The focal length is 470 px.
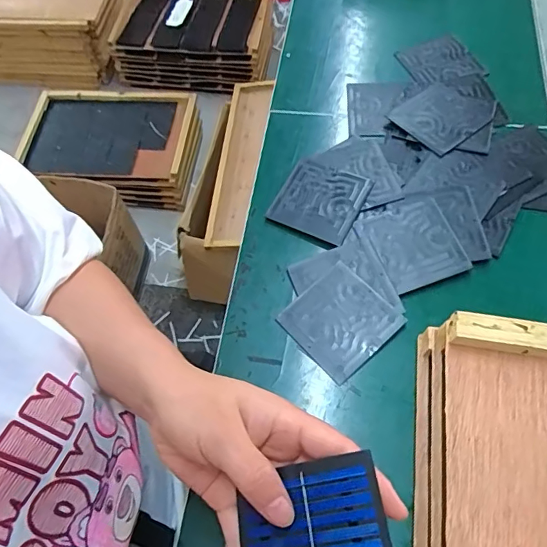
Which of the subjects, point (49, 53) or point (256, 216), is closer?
point (256, 216)

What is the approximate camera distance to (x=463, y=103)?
0.499m

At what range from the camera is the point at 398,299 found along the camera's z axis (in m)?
0.400

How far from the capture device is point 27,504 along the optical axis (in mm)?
268

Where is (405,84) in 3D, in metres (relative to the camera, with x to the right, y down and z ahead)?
(0.148, -0.213, 0.529)

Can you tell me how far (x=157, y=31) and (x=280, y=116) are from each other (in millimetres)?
1157

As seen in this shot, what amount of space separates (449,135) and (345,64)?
16.4 centimetres

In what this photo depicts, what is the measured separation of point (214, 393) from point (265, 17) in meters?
1.476

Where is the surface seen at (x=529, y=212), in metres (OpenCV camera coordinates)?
(0.240, -0.057, 0.439)

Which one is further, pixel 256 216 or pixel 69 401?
pixel 256 216

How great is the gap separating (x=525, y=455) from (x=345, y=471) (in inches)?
5.19

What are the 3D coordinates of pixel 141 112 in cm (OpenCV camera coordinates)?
(-38.0, -46.3, 134.8)

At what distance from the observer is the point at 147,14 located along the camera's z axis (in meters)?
1.499

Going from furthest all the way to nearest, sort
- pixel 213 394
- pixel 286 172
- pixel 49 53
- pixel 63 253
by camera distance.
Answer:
pixel 49 53 > pixel 286 172 > pixel 63 253 > pixel 213 394

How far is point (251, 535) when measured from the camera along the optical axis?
0.253m

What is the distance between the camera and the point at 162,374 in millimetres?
294

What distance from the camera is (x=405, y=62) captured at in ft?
1.804

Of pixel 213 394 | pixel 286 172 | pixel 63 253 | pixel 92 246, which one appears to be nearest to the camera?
pixel 213 394

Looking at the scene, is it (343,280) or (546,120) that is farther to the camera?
(546,120)

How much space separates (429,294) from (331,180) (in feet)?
0.473

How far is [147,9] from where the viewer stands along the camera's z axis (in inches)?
59.64

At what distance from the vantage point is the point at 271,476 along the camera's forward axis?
248 mm

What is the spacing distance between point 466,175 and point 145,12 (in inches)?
56.03
